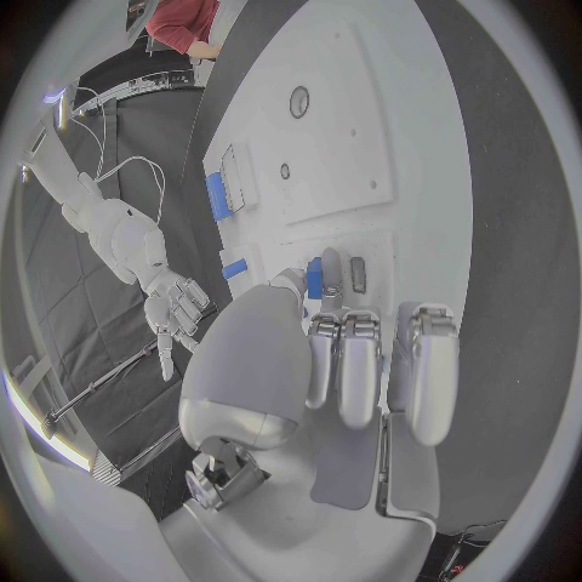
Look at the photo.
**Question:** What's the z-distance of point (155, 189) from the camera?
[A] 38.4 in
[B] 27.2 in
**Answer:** [B]

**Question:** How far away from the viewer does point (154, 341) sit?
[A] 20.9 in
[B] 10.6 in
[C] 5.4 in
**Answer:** [A]

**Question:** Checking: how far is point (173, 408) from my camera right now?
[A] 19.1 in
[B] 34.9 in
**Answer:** [B]

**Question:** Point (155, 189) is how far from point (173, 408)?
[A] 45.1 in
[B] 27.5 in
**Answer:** [A]

